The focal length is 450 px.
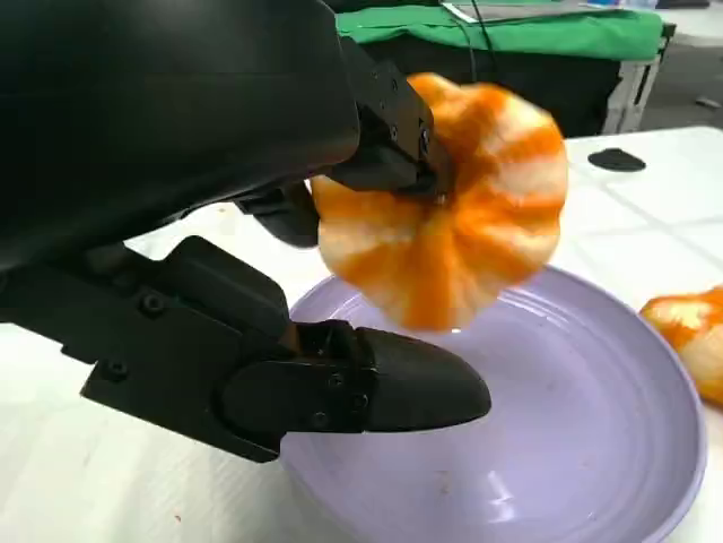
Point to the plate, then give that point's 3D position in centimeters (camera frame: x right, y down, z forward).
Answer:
(610, 442), at (11.1, 7.8, 20.1)

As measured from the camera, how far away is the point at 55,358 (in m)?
0.277

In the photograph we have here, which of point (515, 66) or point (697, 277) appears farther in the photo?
point (515, 66)

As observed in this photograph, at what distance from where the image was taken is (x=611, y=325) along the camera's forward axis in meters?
0.246

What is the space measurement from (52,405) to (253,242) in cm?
19.4

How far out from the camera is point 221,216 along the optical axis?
0.436 meters

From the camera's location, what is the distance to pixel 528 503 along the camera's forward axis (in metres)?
0.183

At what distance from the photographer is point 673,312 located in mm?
237

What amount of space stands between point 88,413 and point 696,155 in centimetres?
63.3

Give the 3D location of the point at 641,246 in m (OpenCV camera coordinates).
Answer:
(0.219, -0.022, 0.354)

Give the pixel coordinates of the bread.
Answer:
[452, 216]

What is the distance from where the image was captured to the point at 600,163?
0.485m

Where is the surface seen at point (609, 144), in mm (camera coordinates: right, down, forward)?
(291, -156, 531)

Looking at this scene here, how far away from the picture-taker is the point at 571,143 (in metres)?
0.531

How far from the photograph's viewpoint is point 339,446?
20.3 cm

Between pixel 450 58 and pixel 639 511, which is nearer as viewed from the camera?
pixel 639 511

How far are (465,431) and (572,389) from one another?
0.204 feet

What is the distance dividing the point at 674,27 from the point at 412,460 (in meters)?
0.859

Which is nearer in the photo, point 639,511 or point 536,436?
point 639,511
